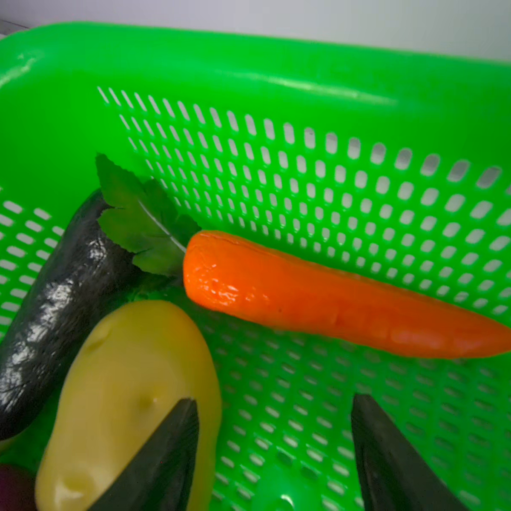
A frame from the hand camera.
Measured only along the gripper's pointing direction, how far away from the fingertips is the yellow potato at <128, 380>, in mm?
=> 11mm from the fingertips.
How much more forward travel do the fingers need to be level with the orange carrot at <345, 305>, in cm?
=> About 3.9cm.
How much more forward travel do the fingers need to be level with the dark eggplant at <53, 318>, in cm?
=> 5.1cm in the pointing direction.
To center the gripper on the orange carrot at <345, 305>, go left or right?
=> Right, I think.
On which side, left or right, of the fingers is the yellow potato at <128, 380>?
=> From what I can see, left.
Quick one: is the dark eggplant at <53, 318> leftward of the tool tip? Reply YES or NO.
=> YES
